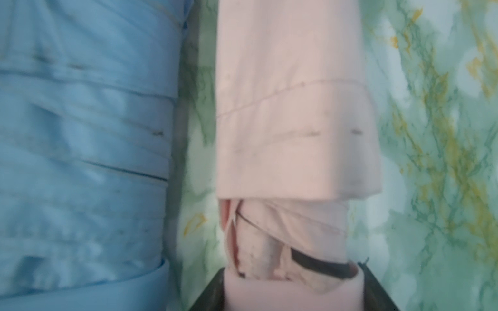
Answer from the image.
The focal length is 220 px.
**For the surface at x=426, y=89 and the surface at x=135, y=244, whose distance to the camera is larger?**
surface at x=426, y=89

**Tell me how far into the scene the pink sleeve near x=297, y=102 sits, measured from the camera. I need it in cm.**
6.6

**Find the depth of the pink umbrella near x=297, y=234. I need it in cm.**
6.6

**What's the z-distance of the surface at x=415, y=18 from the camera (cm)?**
10.8

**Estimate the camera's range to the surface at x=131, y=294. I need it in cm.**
7.9

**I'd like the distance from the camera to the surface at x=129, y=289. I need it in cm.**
7.9

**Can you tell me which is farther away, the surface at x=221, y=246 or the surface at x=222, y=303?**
surface at x=221, y=246

